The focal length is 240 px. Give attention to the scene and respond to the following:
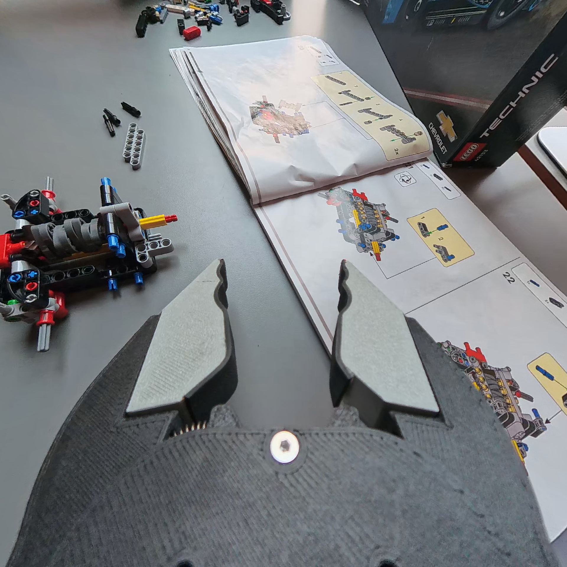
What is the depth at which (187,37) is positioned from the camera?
0.30m

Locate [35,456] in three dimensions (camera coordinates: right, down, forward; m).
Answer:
(-0.129, 0.090, 0.124)

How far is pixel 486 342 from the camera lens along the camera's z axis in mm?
168

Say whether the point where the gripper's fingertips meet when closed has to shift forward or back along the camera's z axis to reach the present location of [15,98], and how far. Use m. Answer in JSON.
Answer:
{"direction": "forward", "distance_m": 0.081}

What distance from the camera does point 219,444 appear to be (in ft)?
0.16

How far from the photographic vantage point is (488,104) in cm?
19.7

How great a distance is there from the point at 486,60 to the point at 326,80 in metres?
0.16

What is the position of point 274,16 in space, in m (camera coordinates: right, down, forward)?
(-0.013, -0.384, 0.342)

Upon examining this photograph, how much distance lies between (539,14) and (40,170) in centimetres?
38.9

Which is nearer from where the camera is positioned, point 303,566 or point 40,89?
point 303,566

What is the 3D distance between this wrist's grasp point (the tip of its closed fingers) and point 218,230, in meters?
0.07

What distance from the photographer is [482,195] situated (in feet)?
0.76

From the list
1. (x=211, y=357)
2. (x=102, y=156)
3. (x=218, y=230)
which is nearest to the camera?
(x=211, y=357)

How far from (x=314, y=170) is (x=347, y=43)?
0.930ft

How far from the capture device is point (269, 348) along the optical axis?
0.16 meters

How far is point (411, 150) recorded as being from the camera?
23.0 centimetres

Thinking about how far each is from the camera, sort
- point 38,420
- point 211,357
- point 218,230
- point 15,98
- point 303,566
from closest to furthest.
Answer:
1. point 303,566
2. point 211,357
3. point 38,420
4. point 218,230
5. point 15,98

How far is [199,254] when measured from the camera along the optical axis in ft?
0.60

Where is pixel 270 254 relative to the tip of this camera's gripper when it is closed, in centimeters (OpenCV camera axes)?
(-1.0, -0.9, 3.4)

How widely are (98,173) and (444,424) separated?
27.9cm

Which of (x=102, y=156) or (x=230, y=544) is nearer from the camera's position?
(x=230, y=544)

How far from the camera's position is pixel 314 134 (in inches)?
9.37

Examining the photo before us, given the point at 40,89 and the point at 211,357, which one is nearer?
the point at 211,357

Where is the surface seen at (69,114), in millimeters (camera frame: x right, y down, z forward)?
(-208, -164, 231)

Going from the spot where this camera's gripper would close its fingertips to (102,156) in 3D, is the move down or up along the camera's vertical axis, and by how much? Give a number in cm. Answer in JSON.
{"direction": "up", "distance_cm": 10.0}

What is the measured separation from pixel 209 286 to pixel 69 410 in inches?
4.52

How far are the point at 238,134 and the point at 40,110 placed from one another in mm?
198
